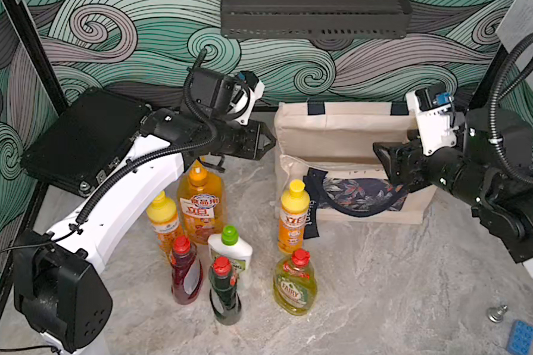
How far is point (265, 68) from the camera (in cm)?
118.4
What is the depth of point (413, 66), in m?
1.170
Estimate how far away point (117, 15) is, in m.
1.055
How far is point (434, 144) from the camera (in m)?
0.600
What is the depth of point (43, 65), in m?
1.124
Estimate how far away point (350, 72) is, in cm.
119.4
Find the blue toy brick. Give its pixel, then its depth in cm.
(520, 342), 81.6 cm
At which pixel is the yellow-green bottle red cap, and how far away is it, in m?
(296, 286), 0.791 m
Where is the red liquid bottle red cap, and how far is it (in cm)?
(187, 282), 80.3 cm
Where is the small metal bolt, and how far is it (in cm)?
(495, 314), 84.8 cm
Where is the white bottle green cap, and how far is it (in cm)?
(228, 243), 78.3 cm
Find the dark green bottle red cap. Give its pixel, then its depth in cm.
(227, 305), 77.3 cm
